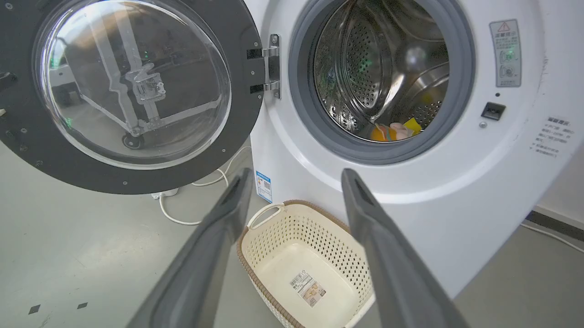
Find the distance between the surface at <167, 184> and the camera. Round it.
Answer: ~49 centimeters
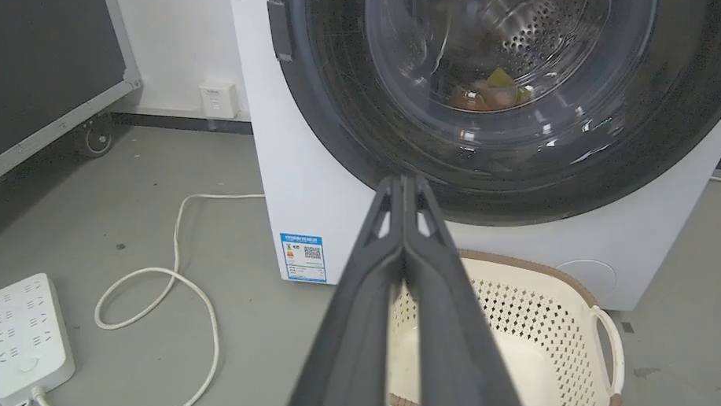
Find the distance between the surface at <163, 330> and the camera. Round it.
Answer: ~69 centimeters
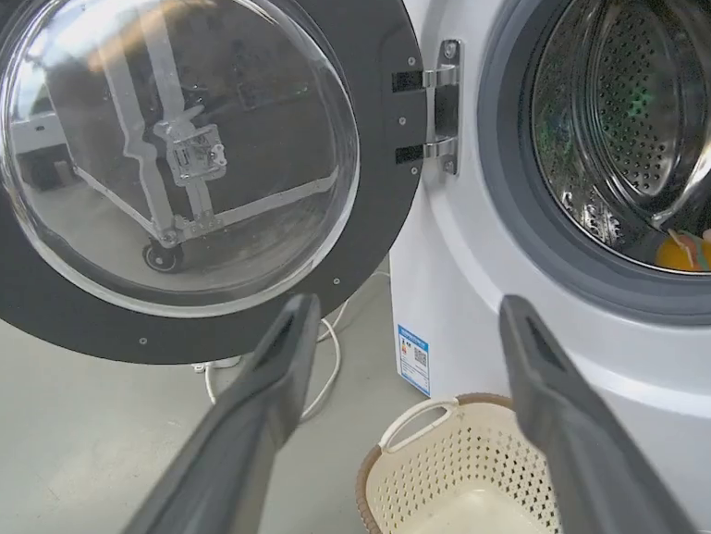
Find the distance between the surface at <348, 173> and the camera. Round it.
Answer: ~41 centimeters
